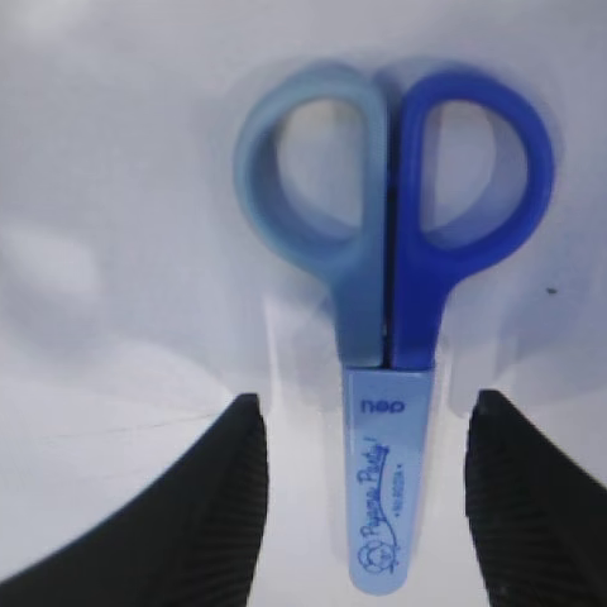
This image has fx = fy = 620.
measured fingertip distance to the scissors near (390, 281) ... 2.6 cm
